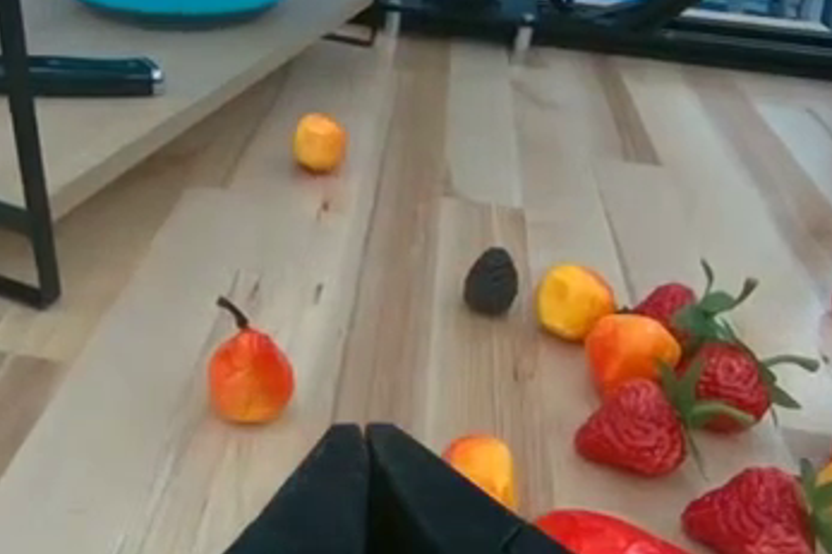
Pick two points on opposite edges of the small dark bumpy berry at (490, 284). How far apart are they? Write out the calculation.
True span ≈ 2.8 cm
Edge pixels: (490, 250), (490, 315)
Span in the image = 315 - 250 = 65 px
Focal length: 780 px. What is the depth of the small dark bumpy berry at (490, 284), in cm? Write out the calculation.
Distance = focal length * true span / span in the image = 780 * 2.8 / 65 = 33.6 cm
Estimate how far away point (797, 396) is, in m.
0.304
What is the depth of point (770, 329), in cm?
34.1
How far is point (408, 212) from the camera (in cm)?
40.4
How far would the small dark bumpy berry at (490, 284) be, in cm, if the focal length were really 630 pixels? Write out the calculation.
Distance = focal length * true span / span in the image = 630 * 2.8 / 65 = 27.1 cm
